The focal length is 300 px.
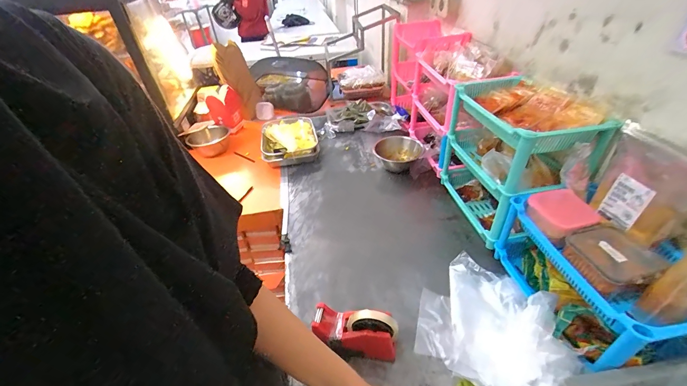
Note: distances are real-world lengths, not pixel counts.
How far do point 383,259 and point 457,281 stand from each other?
0.188 metres

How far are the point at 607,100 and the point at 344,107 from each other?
3.799 feet

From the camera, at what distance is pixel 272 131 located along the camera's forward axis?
4.445 ft

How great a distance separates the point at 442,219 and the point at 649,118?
1.552 feet

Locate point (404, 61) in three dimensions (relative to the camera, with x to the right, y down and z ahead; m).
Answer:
(0.284, -0.611, 1.420)

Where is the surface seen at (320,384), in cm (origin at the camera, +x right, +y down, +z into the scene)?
(-3.0, 24.7, 39.3)

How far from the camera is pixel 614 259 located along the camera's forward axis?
1.633 feet

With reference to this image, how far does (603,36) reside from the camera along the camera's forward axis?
56.8cm

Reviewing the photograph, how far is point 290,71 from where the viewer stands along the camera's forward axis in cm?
208.5

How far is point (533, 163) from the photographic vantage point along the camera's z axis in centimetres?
69.8

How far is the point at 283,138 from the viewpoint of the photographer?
4.224 ft

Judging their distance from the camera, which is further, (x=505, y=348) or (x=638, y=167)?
(x=505, y=348)

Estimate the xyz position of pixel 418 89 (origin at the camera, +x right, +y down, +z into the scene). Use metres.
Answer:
(0.296, -0.406, 1.199)

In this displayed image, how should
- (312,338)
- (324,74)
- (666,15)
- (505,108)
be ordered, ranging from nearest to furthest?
(312,338)
(666,15)
(505,108)
(324,74)

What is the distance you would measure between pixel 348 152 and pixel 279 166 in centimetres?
30.1

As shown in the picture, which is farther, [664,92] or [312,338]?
[664,92]

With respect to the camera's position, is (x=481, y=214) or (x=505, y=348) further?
(x=481, y=214)

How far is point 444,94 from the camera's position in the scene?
98.8cm

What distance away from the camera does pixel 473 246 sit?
2.554ft

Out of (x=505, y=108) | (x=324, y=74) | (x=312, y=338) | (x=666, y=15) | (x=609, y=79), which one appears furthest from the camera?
(x=324, y=74)

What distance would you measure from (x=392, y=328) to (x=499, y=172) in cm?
44.7

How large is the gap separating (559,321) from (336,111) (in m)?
1.293

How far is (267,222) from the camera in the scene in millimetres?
998
